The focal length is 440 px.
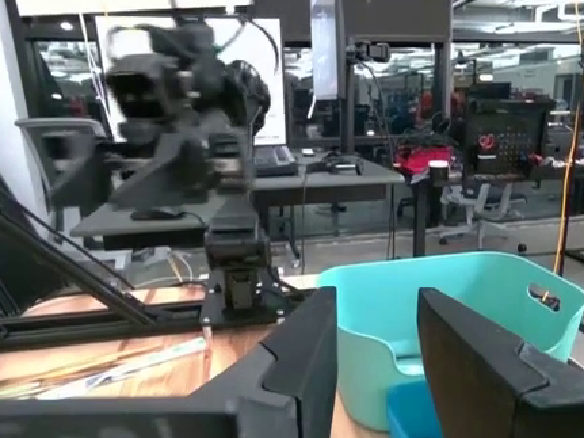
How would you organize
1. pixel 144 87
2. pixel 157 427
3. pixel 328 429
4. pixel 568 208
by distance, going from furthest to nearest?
pixel 568 208 > pixel 144 87 > pixel 328 429 > pixel 157 427

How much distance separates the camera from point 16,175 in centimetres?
322.5

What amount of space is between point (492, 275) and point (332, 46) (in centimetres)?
75.9

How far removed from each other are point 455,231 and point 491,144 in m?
1.42

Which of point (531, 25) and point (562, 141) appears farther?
point (531, 25)

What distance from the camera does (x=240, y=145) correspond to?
370 mm

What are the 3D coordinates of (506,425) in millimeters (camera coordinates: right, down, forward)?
(30, 29, 58)

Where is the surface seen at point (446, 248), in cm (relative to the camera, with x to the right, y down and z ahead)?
(120.7, 23.2, 330.8)

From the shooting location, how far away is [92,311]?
0.70m

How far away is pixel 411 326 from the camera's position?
22.60 inches

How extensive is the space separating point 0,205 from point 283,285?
0.41 metres

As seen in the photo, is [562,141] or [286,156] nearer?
[286,156]

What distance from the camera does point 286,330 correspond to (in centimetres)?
8.0

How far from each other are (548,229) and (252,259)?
351.3 cm

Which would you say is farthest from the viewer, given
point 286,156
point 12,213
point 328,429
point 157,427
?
point 286,156

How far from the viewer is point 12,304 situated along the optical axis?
8.790 feet

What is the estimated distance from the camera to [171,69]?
1.278ft

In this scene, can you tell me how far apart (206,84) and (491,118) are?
80.20 inches

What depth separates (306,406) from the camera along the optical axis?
61 mm

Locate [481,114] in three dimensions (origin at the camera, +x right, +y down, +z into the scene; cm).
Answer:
(95.2, -52.4, 211.3)

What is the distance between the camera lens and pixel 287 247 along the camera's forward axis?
350.2 cm

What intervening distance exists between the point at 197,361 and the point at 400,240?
297.6cm
